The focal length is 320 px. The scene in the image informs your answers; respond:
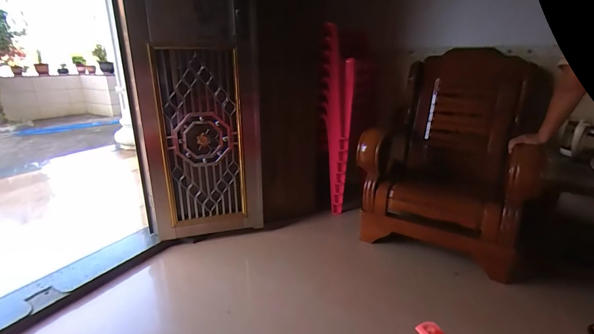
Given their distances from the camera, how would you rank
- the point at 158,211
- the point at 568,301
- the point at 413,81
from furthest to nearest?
the point at 413,81
the point at 158,211
the point at 568,301

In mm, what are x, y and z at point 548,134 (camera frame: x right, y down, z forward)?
(917, -119, 1173)

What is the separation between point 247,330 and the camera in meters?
1.132

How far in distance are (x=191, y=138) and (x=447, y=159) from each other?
1324mm

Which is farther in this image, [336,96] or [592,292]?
[336,96]

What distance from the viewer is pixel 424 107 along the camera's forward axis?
177.5 centimetres

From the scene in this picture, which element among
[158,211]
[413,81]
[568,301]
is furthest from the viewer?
[413,81]

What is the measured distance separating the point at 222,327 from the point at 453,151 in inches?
55.44

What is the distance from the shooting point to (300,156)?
6.102ft

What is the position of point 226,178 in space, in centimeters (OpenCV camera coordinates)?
(-34.0, 5.7, 155.8)

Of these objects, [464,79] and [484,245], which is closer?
[484,245]

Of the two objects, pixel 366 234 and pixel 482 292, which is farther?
pixel 366 234

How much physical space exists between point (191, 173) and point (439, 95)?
1.346m

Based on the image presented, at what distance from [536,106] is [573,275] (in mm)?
743

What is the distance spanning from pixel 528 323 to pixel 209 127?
1.466 m

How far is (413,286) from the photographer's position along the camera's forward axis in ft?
4.603

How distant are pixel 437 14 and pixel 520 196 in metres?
0.988

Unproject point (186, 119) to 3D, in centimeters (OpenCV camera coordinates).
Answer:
(-48.0, -20.8, 140.2)

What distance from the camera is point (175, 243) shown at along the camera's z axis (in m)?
1.583

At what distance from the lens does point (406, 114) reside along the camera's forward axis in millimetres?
1829

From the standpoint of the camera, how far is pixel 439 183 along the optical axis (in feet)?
5.692

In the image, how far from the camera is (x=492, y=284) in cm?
131.4

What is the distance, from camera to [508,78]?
1569mm
